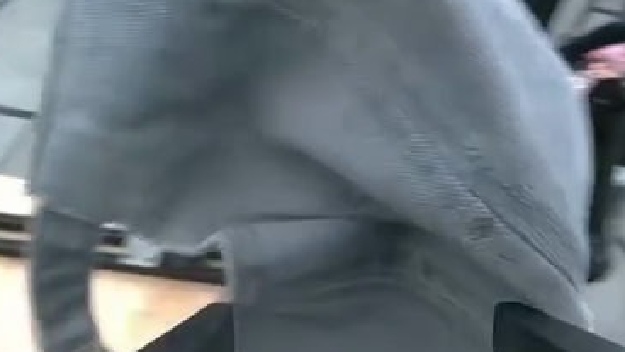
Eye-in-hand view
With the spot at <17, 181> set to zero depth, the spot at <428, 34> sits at -805mm.
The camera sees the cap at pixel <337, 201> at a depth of 122mm.
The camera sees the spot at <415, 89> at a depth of 103mm.
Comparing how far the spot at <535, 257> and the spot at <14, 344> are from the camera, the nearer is the spot at <535, 257>.
